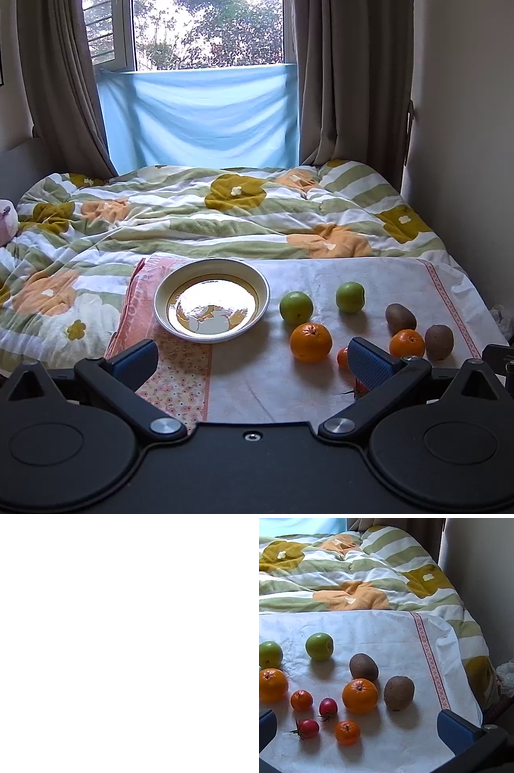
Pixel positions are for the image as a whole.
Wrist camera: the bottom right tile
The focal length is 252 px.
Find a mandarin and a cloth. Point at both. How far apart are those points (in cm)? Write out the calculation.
Mandarin: at (347, 733), depth: about 35.8 cm
Cloth: at (385, 634), depth: about 55.0 cm
Difference across the image: about 17.8 cm
Depth difference = 55.0 - 35.8 = 19.2 cm
Straight-line distance = sqrt(difference across the image^2 + depth difference^2) = sqrt(17.8^2 + 19.2^2) = 26.2 cm
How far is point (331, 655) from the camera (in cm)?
48.3
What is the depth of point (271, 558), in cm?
111.8
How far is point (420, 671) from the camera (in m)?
0.477
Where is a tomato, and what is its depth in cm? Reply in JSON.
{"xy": [308, 729], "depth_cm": 36.6}
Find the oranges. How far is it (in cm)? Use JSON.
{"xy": [270, 685], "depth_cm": 39.5}
